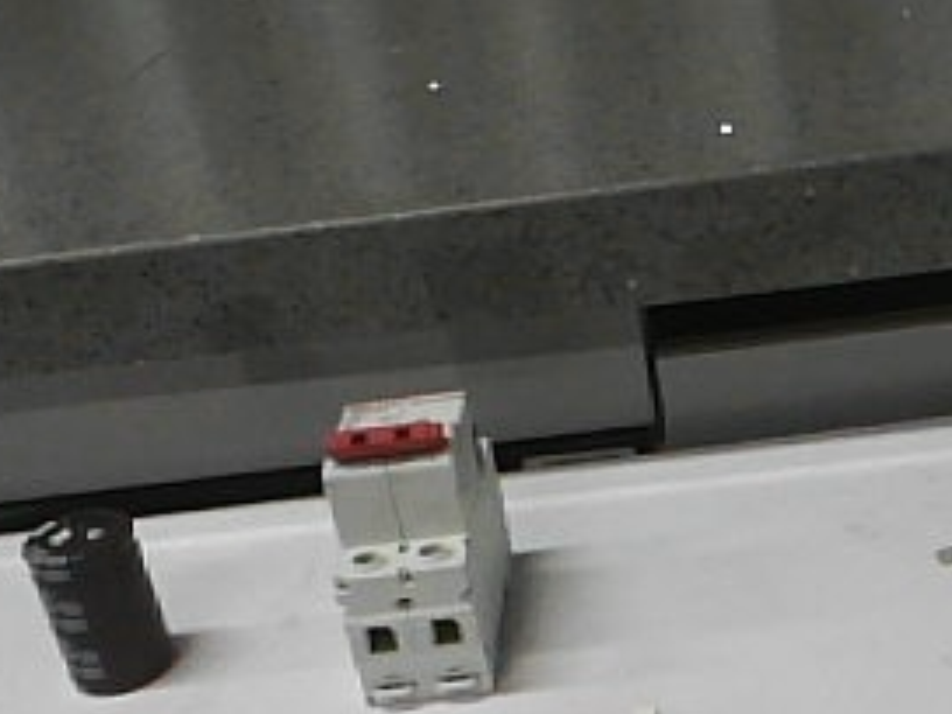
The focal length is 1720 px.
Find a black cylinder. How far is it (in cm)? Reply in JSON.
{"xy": [89, 568], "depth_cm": 47.8}
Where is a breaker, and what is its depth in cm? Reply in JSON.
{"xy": [414, 491], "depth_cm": 45.4}
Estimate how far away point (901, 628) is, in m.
0.471
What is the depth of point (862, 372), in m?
0.579
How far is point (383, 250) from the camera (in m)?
0.537
